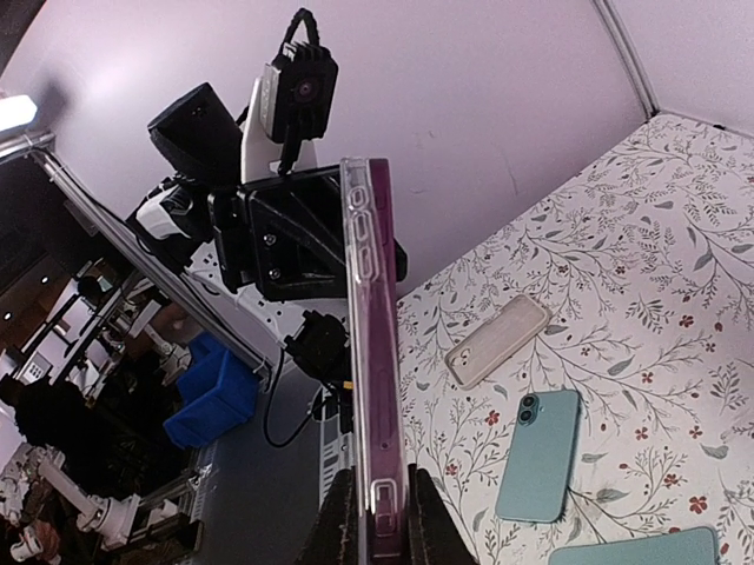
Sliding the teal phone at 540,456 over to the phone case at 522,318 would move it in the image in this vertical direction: up.
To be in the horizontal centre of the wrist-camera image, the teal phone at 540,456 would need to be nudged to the left.
